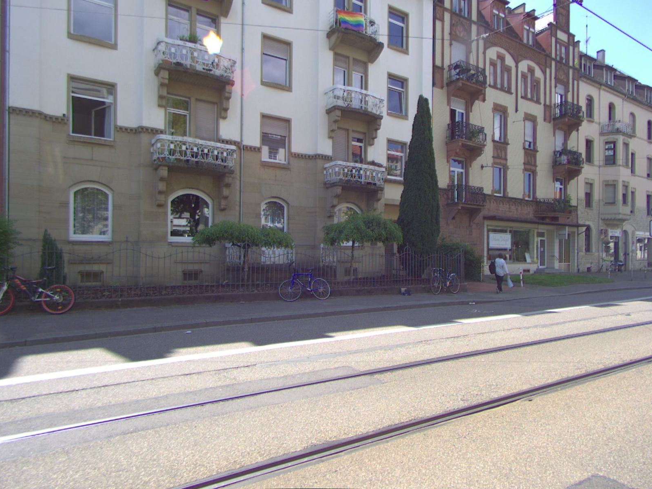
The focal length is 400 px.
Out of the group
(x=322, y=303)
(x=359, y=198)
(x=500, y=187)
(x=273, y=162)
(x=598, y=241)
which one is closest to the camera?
(x=322, y=303)

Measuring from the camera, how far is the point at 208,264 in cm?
1621

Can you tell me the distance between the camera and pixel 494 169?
29.8 m

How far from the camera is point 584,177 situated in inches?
1322

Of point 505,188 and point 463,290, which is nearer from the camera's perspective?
point 463,290

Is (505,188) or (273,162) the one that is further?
(505,188)

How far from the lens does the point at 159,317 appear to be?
8.09 metres

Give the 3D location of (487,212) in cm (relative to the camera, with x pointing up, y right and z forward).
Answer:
(199, 1049, 2645)

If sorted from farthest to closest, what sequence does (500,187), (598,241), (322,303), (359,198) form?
1. (598,241)
2. (500,187)
3. (359,198)
4. (322,303)

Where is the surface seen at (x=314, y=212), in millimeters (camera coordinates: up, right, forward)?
(1438, -563, 19112)

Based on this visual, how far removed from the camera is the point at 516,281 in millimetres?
19529

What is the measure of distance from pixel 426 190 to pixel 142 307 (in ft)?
35.7

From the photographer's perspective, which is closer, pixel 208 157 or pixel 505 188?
pixel 208 157

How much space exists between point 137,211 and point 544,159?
28358 mm

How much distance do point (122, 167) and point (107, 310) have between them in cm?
805

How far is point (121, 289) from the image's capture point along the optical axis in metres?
11.0

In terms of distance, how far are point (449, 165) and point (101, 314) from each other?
2165cm

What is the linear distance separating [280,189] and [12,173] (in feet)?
32.6

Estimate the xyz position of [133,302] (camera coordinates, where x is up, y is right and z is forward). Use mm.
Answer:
(-1335, -4660, 9538)

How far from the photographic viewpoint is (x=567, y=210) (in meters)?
30.3

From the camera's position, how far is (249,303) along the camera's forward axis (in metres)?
10.3

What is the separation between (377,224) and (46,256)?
33.3ft

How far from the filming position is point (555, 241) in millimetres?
31188
